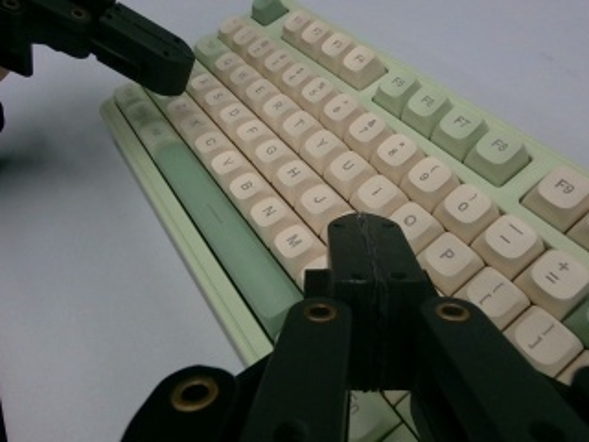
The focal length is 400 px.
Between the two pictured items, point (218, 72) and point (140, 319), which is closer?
point (140, 319)

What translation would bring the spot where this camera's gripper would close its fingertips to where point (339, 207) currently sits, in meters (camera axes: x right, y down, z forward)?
(0.001, -0.014, 0.047)

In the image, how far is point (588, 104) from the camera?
0.644 feet

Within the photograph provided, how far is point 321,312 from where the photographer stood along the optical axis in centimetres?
7.2

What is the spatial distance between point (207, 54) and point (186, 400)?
0.228m

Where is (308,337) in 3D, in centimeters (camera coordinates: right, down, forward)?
(0.2, 1.9, 6.4)

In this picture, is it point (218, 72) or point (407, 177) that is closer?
point (407, 177)

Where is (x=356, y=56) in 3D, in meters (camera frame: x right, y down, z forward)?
(0.031, -0.083, 0.199)

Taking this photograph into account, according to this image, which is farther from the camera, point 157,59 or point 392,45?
point 392,45

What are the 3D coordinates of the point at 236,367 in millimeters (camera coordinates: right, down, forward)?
(-23, 58, 161)

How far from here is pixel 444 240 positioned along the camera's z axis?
0.137m

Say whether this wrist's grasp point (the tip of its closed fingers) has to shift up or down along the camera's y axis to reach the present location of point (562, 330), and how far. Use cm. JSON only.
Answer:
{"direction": "down", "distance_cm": 2.4}

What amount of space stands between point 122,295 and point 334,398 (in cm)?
16.7

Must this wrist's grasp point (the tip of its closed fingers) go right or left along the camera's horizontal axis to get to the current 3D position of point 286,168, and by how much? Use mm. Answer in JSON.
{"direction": "left", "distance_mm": 21}

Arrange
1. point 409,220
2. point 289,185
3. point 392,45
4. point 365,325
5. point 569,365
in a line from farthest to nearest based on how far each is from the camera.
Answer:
point 392,45 > point 289,185 > point 409,220 > point 569,365 > point 365,325

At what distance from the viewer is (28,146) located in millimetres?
283

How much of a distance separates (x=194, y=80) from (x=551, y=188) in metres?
0.191

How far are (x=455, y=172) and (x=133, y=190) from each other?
17.5 centimetres

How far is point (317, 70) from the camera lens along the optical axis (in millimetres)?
213

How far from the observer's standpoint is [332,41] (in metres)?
0.211

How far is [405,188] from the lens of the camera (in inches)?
6.15

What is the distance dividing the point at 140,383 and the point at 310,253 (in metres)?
0.089

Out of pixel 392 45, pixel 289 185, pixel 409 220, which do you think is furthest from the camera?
pixel 392 45

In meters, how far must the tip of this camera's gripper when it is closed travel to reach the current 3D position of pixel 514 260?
0.056

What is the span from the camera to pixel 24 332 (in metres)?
0.195

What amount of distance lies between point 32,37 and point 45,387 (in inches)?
5.84

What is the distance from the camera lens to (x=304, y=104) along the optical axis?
19.8 centimetres
